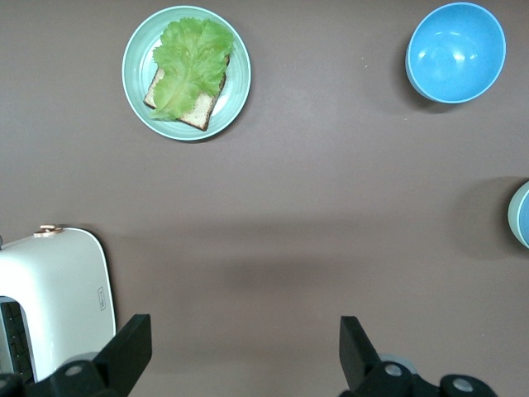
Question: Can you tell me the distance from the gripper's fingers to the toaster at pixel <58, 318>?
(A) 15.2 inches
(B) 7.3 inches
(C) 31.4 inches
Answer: (A)

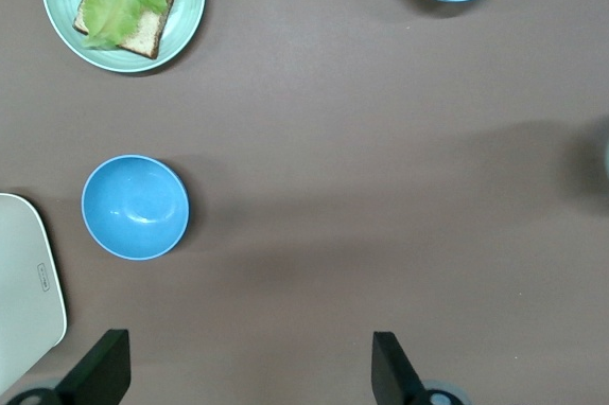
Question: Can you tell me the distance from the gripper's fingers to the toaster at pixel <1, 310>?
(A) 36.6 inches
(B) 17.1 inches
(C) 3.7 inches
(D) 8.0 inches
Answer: (B)

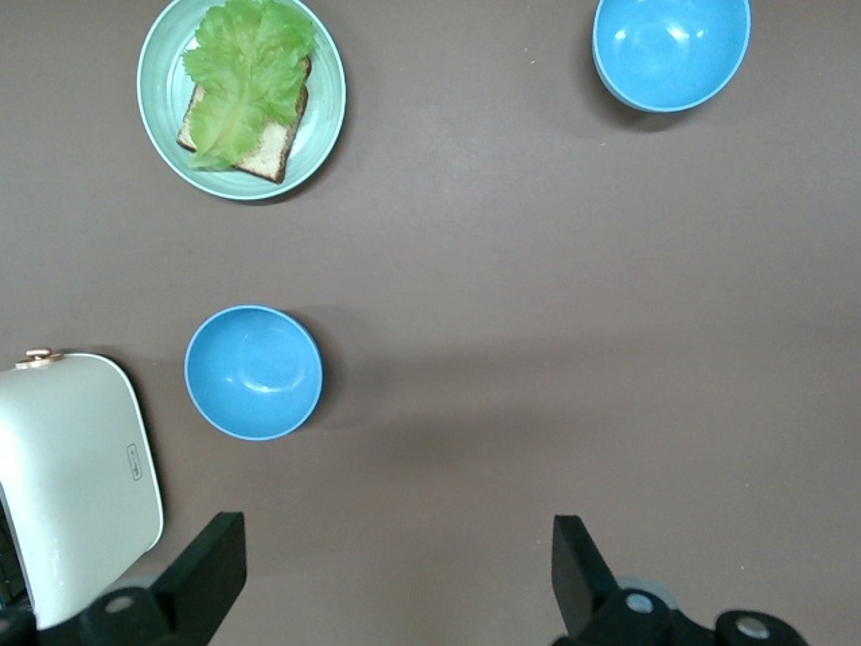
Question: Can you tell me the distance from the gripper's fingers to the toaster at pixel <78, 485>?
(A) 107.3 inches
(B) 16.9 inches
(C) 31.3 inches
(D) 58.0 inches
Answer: (B)

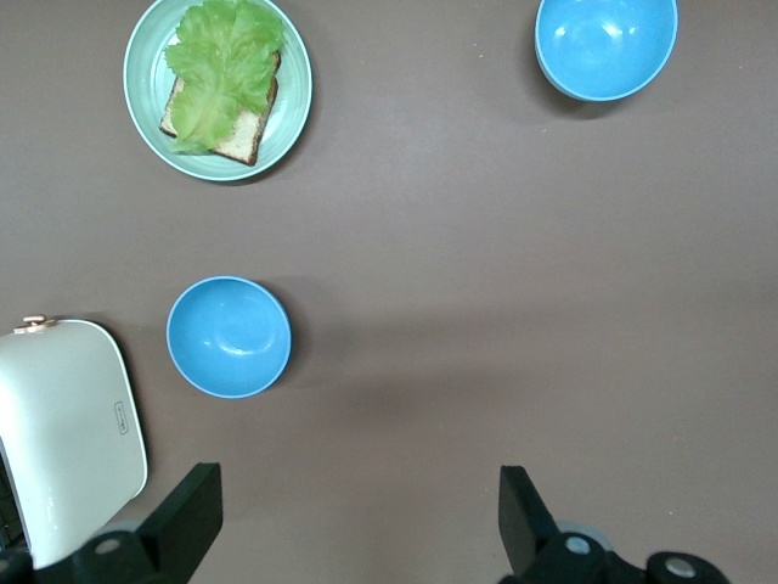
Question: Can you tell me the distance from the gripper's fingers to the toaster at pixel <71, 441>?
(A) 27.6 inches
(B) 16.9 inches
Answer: (B)

